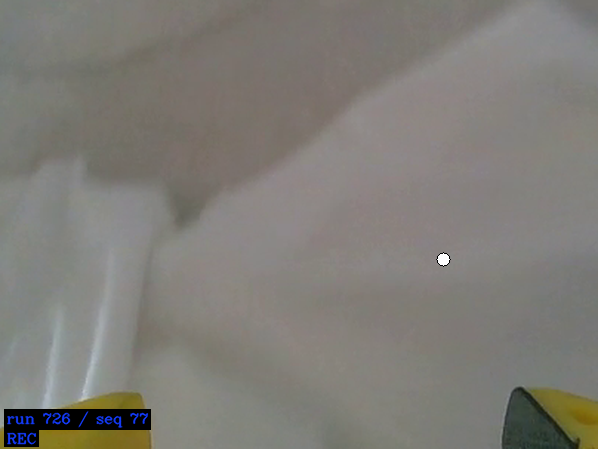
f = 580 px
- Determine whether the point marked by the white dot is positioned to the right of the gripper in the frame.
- yes
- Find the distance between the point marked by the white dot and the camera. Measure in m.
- 0.234 m
